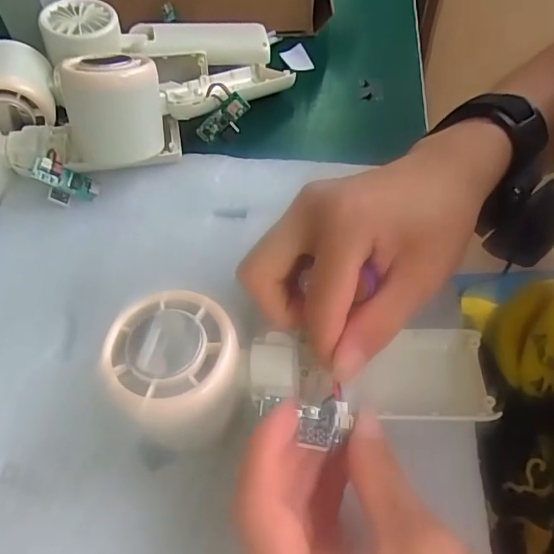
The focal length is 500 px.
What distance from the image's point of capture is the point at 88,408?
245 mm

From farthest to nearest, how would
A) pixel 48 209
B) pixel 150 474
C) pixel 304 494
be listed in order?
pixel 48 209 > pixel 150 474 > pixel 304 494

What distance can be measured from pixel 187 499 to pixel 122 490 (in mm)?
30

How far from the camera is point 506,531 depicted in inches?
11.54

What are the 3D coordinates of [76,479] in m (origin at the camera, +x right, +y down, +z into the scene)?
(-0.091, 0.091, 0.226)

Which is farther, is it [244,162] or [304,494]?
[244,162]

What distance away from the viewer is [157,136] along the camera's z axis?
1.067ft

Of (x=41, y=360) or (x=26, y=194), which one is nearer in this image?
(x=41, y=360)

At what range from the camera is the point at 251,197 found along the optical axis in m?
0.315

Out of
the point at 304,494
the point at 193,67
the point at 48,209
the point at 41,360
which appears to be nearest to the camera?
the point at 304,494

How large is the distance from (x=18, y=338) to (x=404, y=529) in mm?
212

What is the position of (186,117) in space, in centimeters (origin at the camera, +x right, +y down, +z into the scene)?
(-6.0, -10.5, 33.1)

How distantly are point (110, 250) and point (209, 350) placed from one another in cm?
12.4

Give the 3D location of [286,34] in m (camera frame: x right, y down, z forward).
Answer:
(0.008, -0.207, 0.428)

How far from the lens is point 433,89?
2.512 ft

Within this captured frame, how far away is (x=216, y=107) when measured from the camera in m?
0.333

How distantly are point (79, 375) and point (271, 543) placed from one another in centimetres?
14.9

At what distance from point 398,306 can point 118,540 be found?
0.509ft

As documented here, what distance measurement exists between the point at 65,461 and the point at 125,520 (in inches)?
1.57

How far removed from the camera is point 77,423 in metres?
0.241

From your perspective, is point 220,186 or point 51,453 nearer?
point 51,453

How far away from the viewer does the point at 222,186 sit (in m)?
0.320

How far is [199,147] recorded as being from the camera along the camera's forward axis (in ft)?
1.119
